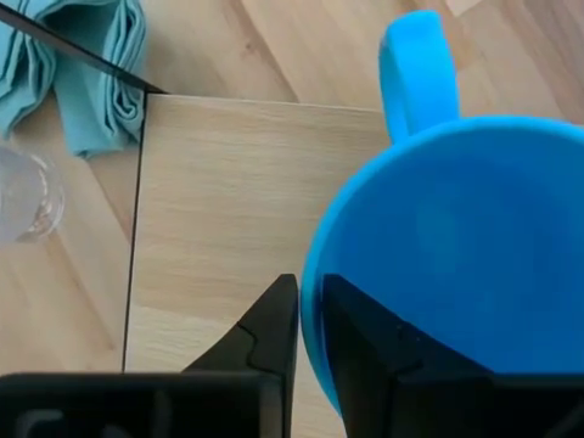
Direction in the image for moving the light blue mug to the handle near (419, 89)? Answer up or down.
=> up
Which side of the handle are the gripper jaws on in the image, right or left?
=> left
in the photo, which way should the gripper shift sideways to get in line with the light blue mug?
=> right
